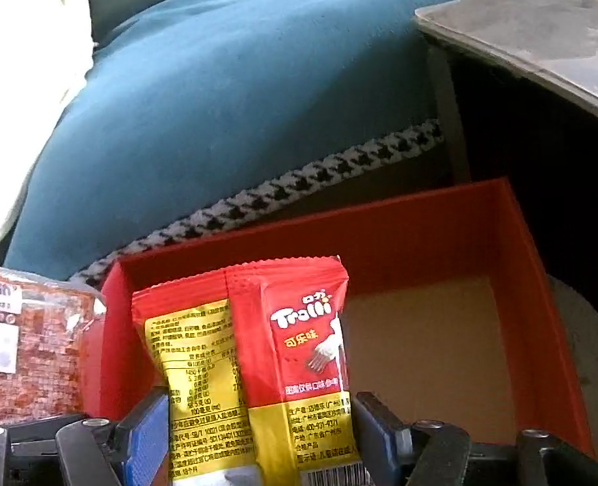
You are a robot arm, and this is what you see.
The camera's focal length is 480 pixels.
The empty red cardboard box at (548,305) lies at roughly 7.8 in from the camera.
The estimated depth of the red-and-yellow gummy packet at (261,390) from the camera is 5.0 in.
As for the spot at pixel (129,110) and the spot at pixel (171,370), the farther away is the spot at pixel (129,110).
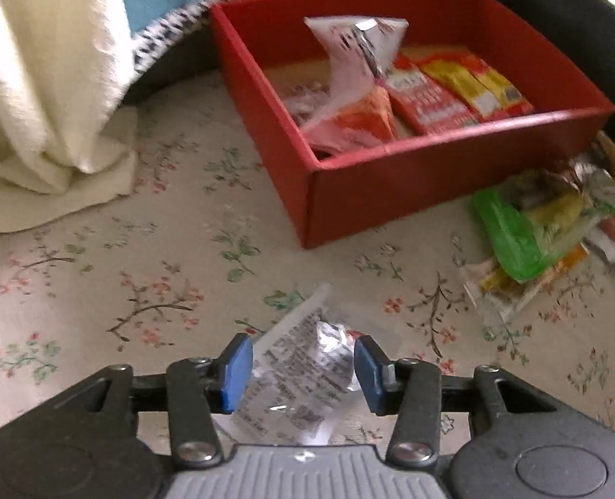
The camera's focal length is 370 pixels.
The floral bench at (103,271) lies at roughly 7.5 in from the camera.
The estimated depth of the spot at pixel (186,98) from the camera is 10.6 in.
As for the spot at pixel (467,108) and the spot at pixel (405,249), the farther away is the spot at pixel (467,108).
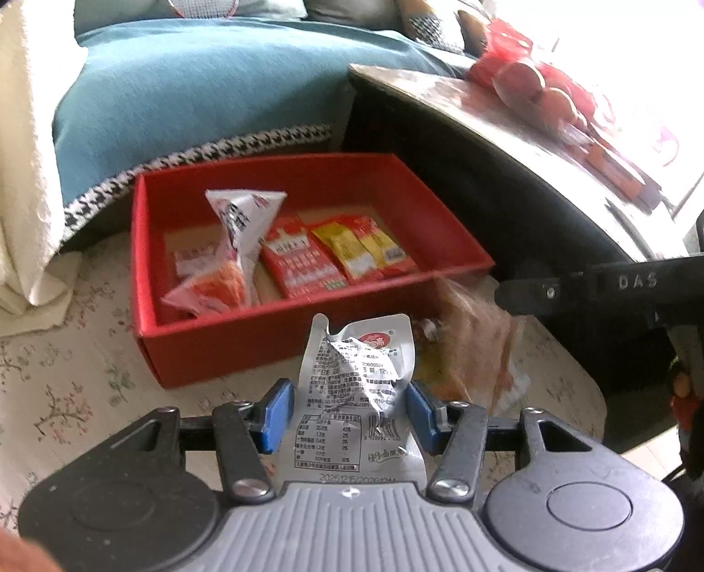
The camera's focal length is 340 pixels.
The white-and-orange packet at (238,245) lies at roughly 10.3 in from the camera.
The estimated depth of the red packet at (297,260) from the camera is 12.2 in.
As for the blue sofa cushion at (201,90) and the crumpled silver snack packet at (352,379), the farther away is the blue sofa cushion.
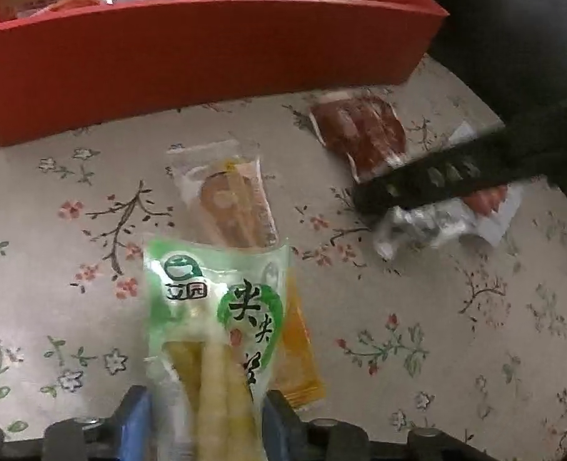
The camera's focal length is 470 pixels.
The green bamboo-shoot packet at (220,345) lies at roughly 5.9 in from the camera.
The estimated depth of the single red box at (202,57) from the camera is 8.5 in.
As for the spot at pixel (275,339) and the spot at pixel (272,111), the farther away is the spot at pixel (272,111).
